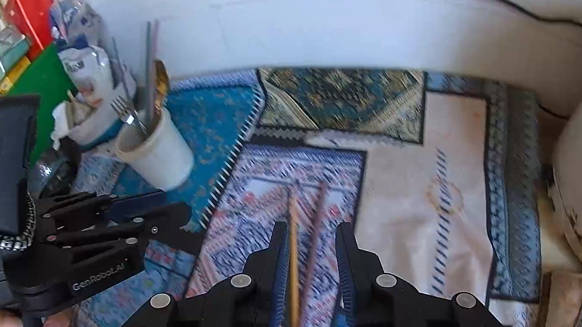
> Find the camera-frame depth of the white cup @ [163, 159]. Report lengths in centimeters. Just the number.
30.4
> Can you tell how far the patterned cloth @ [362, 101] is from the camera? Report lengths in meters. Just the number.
0.364
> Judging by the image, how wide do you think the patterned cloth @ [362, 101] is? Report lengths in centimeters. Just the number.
8.6
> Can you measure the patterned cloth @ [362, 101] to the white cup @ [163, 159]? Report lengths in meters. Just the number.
0.285
